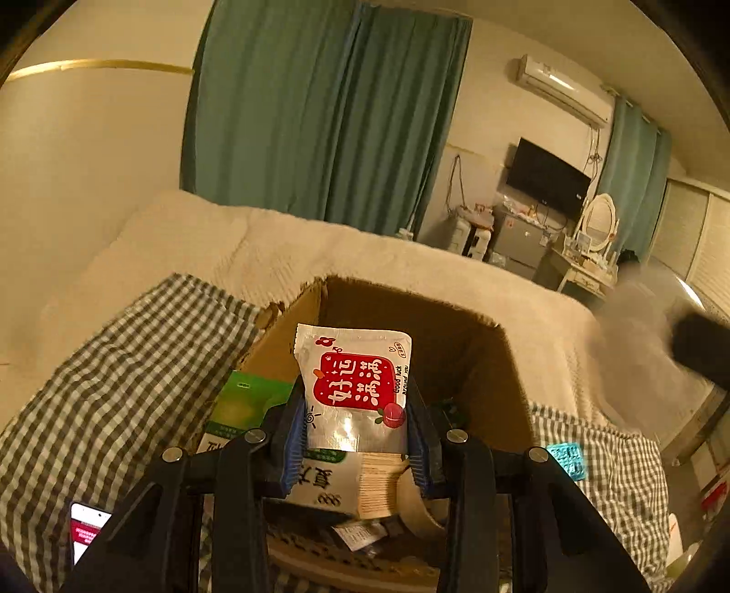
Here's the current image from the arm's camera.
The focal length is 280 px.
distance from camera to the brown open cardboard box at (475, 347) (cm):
30.2
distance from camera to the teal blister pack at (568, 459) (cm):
29.0
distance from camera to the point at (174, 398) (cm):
26.8
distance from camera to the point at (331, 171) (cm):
211.4
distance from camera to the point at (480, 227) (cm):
168.9
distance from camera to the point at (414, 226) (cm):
219.6
